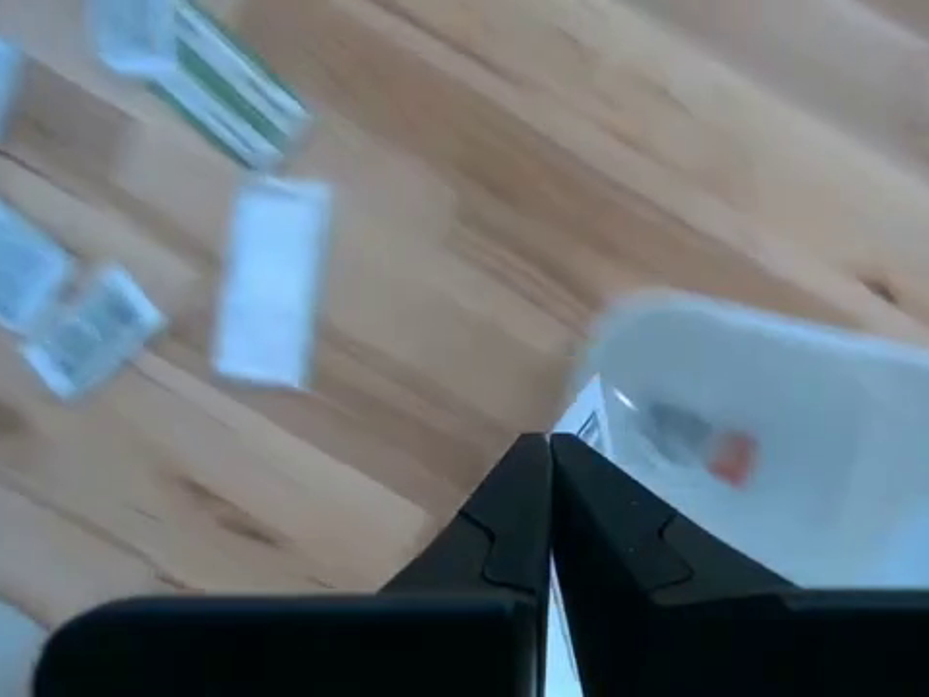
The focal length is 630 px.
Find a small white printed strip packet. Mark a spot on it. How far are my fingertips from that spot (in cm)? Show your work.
Where the fingertips would meet: at (556, 454), depth ≈ 10.9 cm
Small white printed strip packet: at (103, 328), depth ≈ 27.8 cm
Ahead = object depth - fingertip depth = 27.8 - 10.9 = 16.9 cm
Right of the fingertips ≈ -18.6 cm
Down from the fingertips ≈ -2.7 cm
Total distance = √(ahead² + right² + down²) = √(16.9² + (-18.6)² + (-2.7)²) = 25.3 cm
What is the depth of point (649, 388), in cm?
26.8
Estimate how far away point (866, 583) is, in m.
0.27
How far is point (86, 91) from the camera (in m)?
0.26
